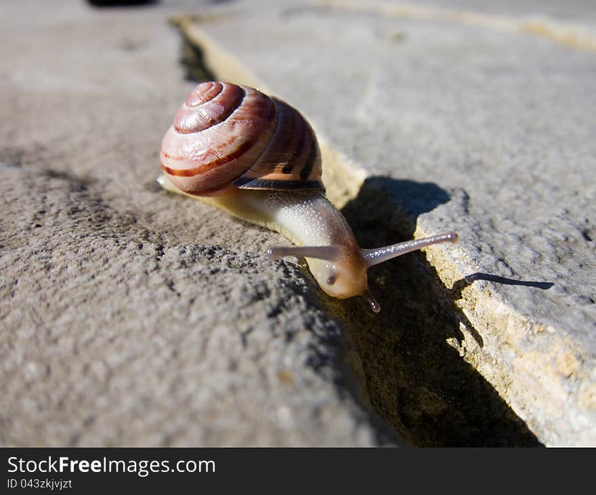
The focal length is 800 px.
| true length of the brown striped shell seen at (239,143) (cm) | 2.0 |
